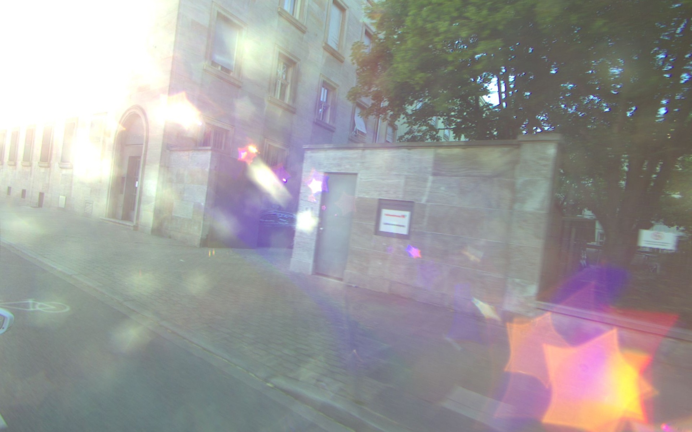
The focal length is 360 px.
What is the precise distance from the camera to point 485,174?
259 inches

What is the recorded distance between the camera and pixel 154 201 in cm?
1272

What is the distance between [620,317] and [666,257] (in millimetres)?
1870

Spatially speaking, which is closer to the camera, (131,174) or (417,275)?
(417,275)

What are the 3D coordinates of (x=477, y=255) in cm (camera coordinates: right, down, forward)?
(241, 53, 657)

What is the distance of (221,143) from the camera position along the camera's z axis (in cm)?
1747

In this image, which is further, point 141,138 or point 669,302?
point 141,138

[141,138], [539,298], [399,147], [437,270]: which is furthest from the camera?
[141,138]

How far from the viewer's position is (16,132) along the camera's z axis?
23404mm

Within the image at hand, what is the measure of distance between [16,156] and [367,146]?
88.3 feet

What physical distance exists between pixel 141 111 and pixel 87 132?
5.30 metres

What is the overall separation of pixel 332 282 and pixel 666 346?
5748 mm

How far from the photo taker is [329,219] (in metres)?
8.67

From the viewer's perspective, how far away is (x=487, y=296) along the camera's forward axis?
6405mm

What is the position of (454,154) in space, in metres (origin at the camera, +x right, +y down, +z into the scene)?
(2.08, -1.33, 6.94)

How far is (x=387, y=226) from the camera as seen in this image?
7.75 m

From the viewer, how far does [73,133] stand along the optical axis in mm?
18286

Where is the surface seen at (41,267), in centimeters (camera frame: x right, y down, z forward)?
(-589, 77, 686)

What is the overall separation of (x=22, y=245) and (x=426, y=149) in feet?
32.9

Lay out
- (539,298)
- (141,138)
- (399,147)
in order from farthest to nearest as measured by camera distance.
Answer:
(141,138) > (399,147) > (539,298)

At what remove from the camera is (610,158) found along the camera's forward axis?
19.3 feet

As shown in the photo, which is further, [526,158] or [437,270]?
[437,270]

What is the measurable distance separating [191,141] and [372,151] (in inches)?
342
